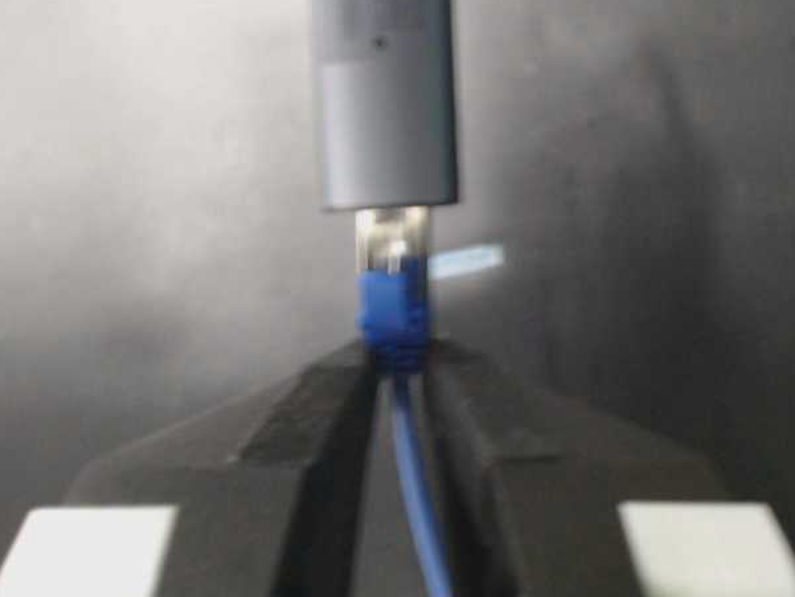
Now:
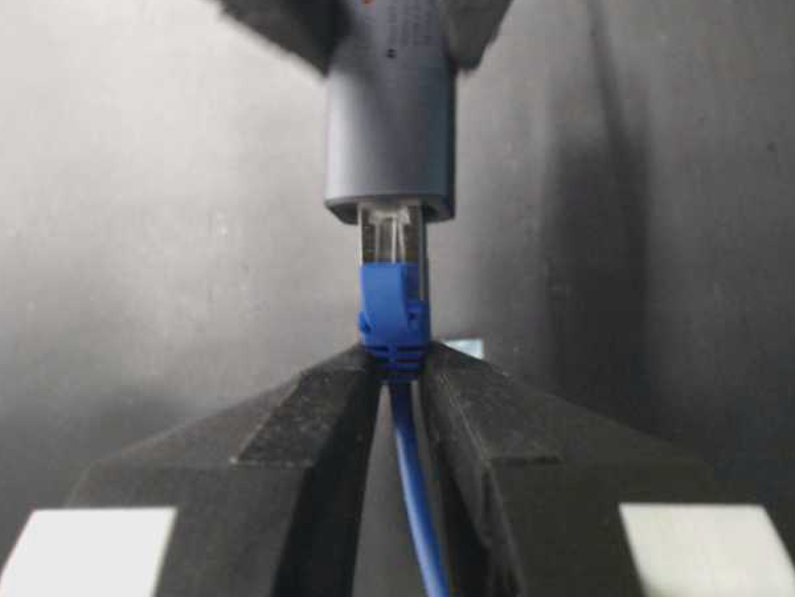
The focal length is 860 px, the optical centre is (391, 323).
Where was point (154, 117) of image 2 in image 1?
[163, 31]
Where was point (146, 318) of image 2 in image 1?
[157, 233]
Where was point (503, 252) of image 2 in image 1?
[522, 159]
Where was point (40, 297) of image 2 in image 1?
[49, 214]
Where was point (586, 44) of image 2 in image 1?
out of view
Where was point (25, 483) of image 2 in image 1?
[37, 399]
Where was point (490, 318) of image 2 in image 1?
[508, 226]
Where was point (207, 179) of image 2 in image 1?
[217, 93]
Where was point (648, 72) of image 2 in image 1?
out of view
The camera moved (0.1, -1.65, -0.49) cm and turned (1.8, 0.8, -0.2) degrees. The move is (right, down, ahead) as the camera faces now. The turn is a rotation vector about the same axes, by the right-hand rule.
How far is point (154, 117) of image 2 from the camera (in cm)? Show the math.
Match in image 1: (163, 31)
Lens distortion: small
Without the rotation = (163, 31) rotated by (-1.8, -0.8, 0.2) degrees = (153, 59)
Shift in y = 59 - 117 = -58 px
Pixels from centre = 59 - 323 = -264 px
Depth = (focal length * move down - pixels from centre * move ahead) / shift = (860 * (-1.65) - (-264) * (-0.49)) / (-58) = (-1419 - 129.36) / (-58) = -1548.36 / (-58) = 26.7 cm
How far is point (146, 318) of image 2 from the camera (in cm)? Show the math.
Match in image 1: (157, 233)
Lens distortion: small
Without the rotation = (157, 233) rotated by (-1.8, -0.8, 0.2) degrees = (145, 259)
Shift in y = 259 - 318 = -59 px
Pixels from centre = 259 - 323 = -64 px
Depth = (focal length * move down - pixels from centre * move ahead) / shift = (860 * (-1.65) - (-64) * (-0.49)) / (-59) = (-1419 - 31.36) / (-59) = -1450.36 / (-59) = 24.6 cm
